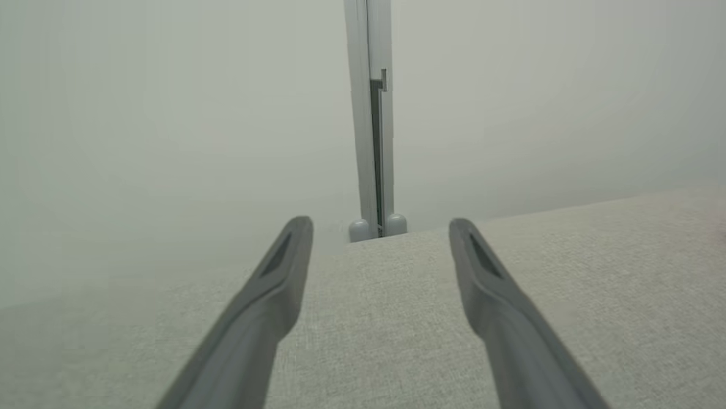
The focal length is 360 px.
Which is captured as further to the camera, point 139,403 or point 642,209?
point 642,209

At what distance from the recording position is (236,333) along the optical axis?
68mm

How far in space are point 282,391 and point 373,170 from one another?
457 millimetres

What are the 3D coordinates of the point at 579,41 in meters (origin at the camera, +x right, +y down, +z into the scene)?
(0.369, -0.279, 0.580)

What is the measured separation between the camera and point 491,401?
0.196 m

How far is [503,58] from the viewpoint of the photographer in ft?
1.895

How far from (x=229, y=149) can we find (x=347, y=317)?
15.81 inches

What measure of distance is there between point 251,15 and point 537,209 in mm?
620

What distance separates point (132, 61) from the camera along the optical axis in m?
0.504

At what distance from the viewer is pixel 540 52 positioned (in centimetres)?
58.1

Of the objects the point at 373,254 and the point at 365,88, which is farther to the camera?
the point at 365,88

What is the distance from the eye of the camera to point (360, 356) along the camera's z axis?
23.6 cm

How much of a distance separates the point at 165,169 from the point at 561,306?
1.871 feet

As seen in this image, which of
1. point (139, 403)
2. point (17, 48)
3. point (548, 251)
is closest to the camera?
point (139, 403)

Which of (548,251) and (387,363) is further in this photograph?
(548,251)

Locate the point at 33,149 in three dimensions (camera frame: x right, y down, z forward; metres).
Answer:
(-0.478, -0.079, 0.533)

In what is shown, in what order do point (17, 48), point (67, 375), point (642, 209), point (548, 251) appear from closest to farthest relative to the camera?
point (67, 375), point (548, 251), point (642, 209), point (17, 48)

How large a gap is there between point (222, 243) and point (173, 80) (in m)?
0.275

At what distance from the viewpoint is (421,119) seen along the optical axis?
0.606 metres

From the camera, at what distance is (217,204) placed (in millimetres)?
612

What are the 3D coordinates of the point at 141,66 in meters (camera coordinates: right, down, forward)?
(-0.307, -0.191, 0.508)

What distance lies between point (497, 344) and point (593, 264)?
0.286 m

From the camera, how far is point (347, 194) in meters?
0.643
